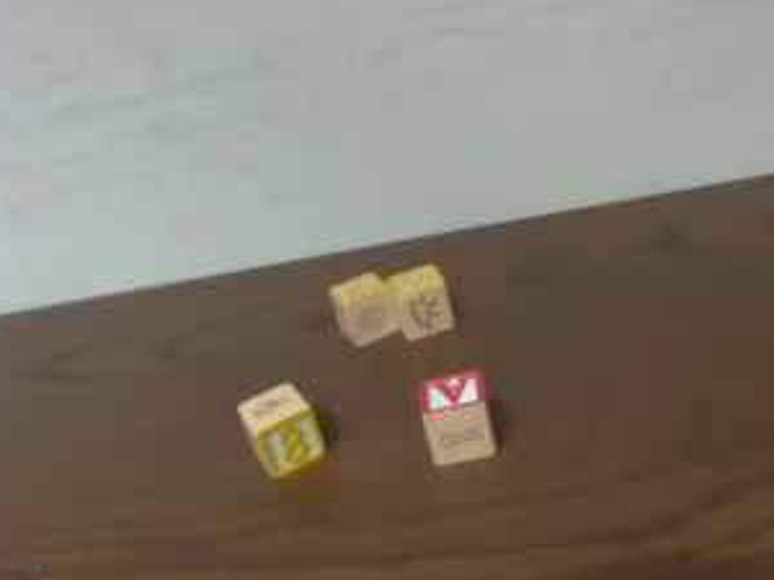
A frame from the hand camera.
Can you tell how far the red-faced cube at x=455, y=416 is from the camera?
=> I'd estimate 37.3 cm.
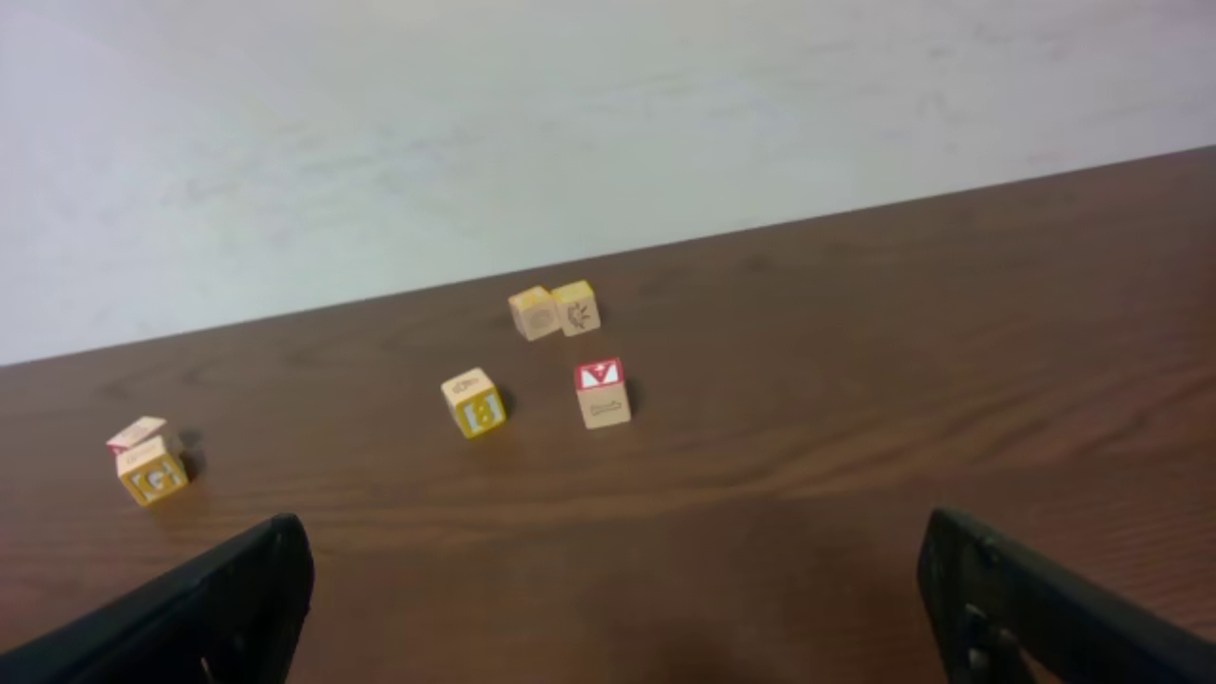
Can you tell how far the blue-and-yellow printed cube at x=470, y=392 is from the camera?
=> I'd estimate 39.5 cm.
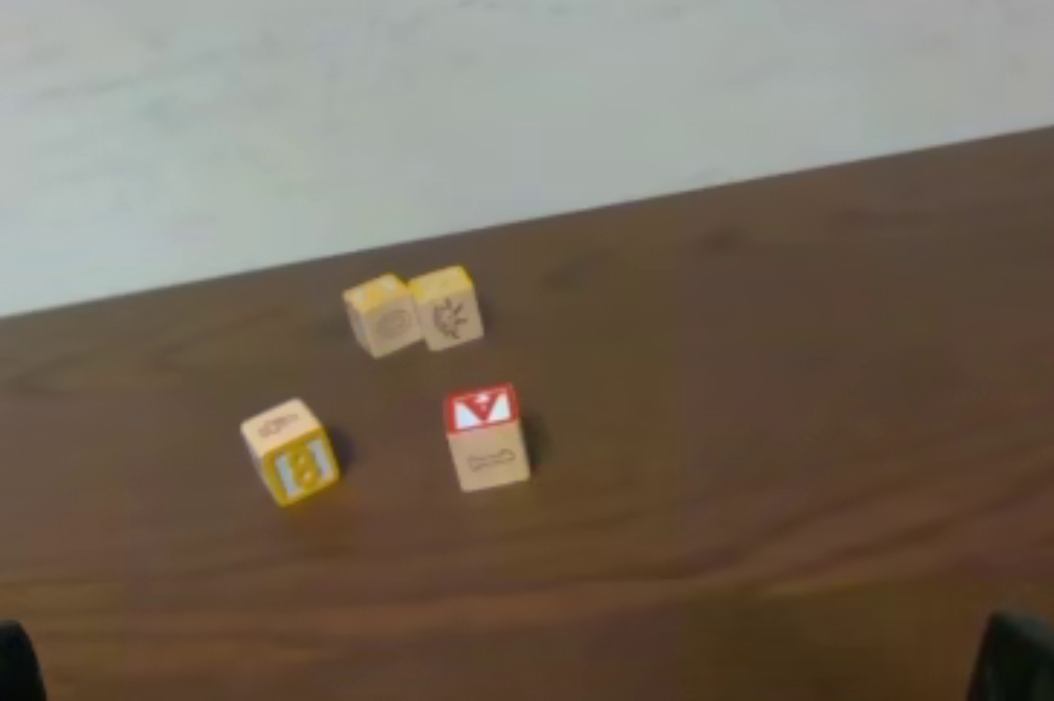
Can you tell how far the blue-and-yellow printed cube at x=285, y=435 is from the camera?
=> I'd estimate 39.6 cm.
